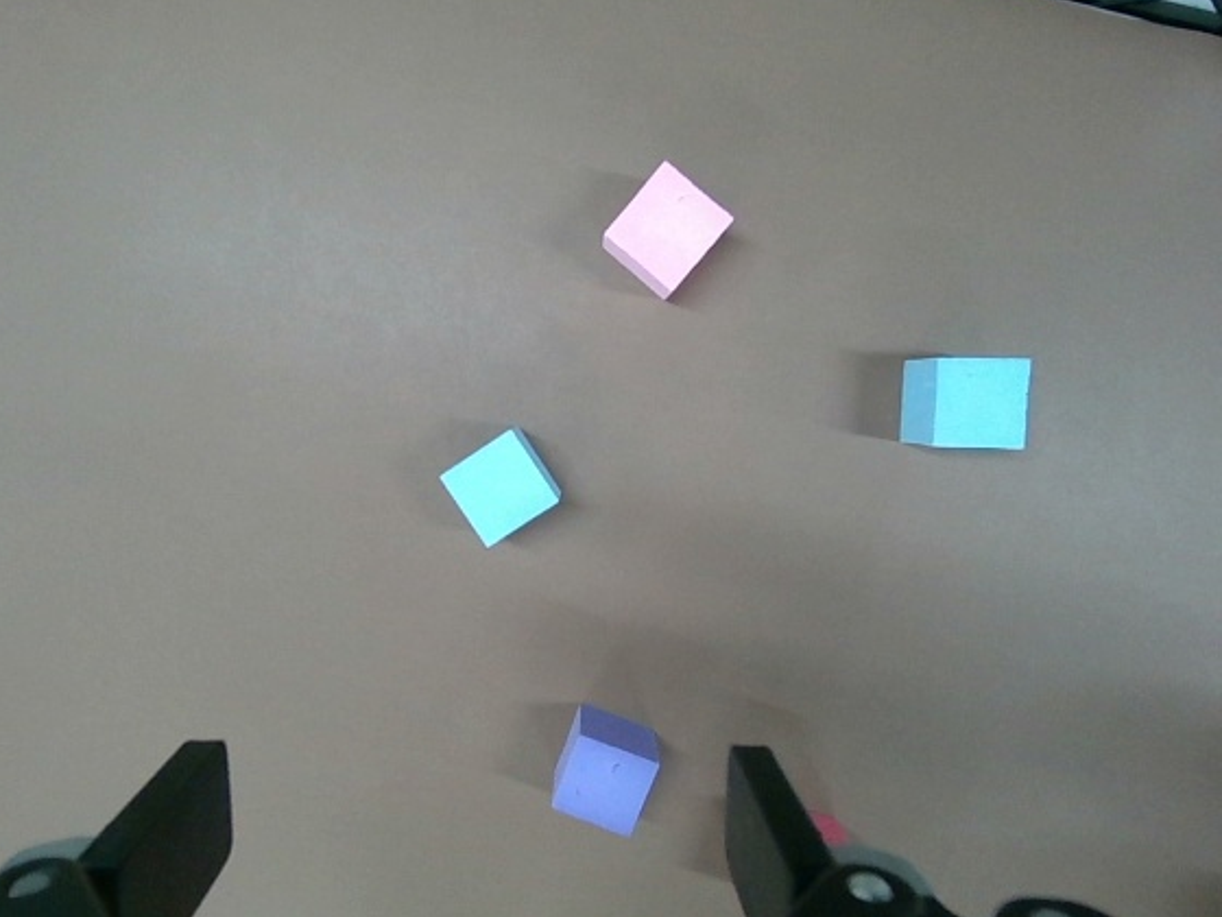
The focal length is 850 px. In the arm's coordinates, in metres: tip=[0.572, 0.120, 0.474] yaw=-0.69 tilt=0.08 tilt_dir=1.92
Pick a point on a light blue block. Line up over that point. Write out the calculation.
Light blue block: pixel (502, 485)
Spot straight below the gripper: (561, 525)
Gap right in the picture ≈ -0.037 m
Gap up in the picture ≈ 0.034 m
Picture right, in the arm's axes = (cos(yaw), sin(yaw)) = (cos(-0.69), sin(-0.69)) = (0.771, -0.637)
Picture up, in the arm's axes = (-sin(yaw), cos(yaw)) = (0.637, 0.771)
Move = gap right · picture right + gap up · picture up = -0.037 · (0.771, -0.637) + 0.034 · (0.637, 0.771) = (-0.007, 0.050) m
Goal = tip + move = (0.572, 0.120) + (-0.007, 0.050) = (0.565, 0.170) m
Distance to move = √((-0.007)² + 0.050²) = 0.050 m
Lined up before moving (within 0.02 m)? 0.050 ≥ 0.02, so no
